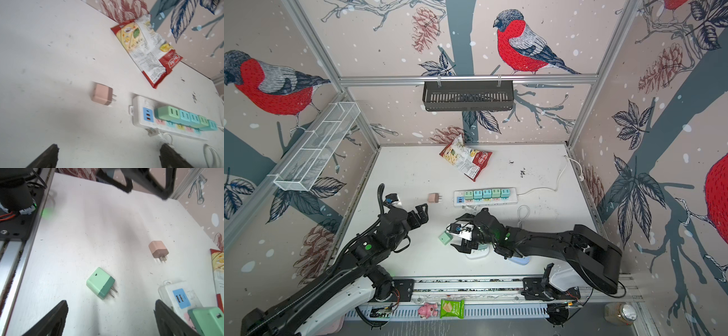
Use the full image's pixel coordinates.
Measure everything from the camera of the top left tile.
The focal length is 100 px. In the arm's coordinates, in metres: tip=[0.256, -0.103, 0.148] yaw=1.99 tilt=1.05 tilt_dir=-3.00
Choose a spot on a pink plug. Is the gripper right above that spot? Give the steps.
Pink plug: at (101, 96)
Where the gripper would land: (76, 151)
Offset right in the picture ≈ 0.038 m
Offset up in the picture ≈ 0.108 m
Picture right, in the arm's axes = (cos(yaw), sin(yaw)) = (cos(1.99), sin(1.99)) = (-0.407, 0.913)
Picture up, in the arm's axes = (-sin(yaw), cos(yaw)) = (-0.913, -0.407)
Move = offset right × picture right + offset up × picture up = 0.038 × (-0.407, 0.913) + 0.108 × (-0.913, -0.407) = (-0.114, -0.009) m
Target = tip + move = (0.256, -0.103) + (-0.114, -0.009) = (0.142, -0.112) m
Distance to move = √((-0.114)² + (-0.009)²) = 0.114 m
Lined up (within 0.02 m)? 0.114 ≥ 0.02, so no
